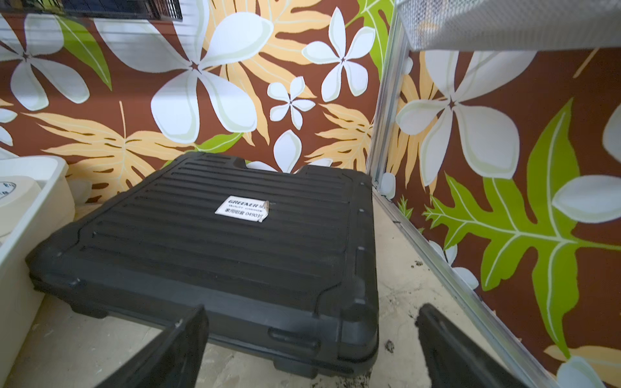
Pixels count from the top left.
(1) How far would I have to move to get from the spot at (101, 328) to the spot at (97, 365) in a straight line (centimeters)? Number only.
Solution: 3.9
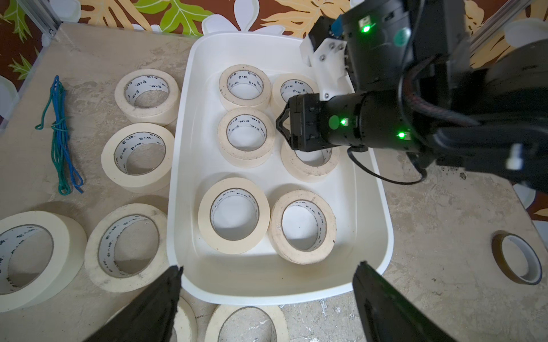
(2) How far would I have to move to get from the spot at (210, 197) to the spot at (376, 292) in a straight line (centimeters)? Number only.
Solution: 27.4
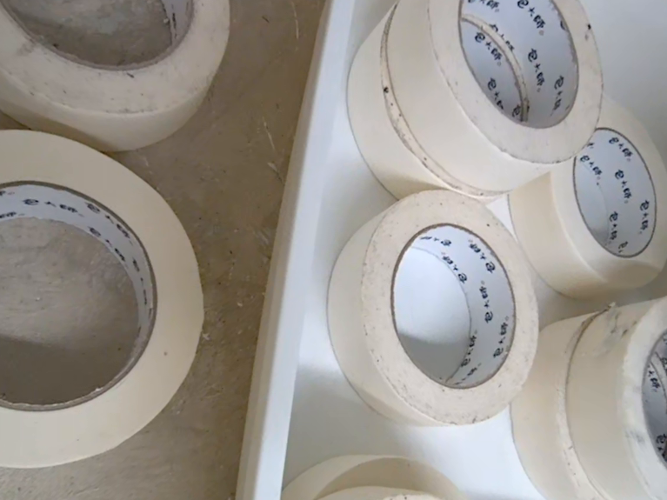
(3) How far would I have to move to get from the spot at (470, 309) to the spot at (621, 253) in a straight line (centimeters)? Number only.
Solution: 12.5
